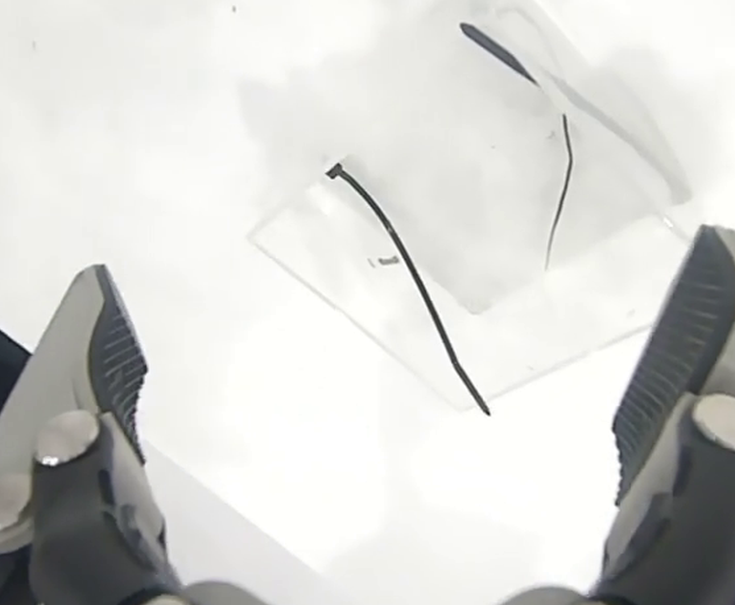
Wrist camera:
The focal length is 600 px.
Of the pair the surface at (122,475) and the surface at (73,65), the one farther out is the surface at (73,65).
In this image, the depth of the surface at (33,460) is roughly 8.5 cm.
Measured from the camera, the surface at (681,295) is 9.3 cm away.
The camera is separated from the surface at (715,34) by 13.8 cm.
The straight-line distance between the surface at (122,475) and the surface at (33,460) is 1.2 cm.
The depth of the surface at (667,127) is 15.7 cm.
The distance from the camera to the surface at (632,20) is 14.0 cm.
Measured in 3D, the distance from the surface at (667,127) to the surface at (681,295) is 8.7 cm.
